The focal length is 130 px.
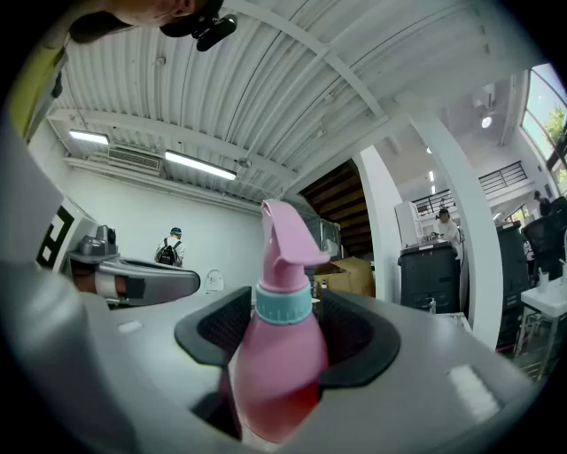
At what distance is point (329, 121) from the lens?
143.8 cm

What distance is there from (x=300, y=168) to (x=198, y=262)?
9.306 feet

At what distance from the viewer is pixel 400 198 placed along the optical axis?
2.87m

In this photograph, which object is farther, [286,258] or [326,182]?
[326,182]

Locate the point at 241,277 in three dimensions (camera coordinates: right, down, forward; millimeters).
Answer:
(-1026, 1247, 2944)

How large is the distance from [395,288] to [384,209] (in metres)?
0.99

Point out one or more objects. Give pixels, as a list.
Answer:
- pink spray bottle [279, 354]

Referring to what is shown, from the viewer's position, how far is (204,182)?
9.114ft

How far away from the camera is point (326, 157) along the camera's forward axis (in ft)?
5.79

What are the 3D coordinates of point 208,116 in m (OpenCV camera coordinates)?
(-1.025, -1.455, 1.358)

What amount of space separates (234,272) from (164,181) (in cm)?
252.8

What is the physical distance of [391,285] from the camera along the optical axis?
3.809 feet

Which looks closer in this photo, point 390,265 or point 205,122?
point 390,265

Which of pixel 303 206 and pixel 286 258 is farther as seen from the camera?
pixel 303 206

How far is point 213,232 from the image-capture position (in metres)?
2.88

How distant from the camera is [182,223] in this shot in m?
2.53

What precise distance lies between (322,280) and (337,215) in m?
1.76

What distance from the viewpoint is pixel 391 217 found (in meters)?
1.67
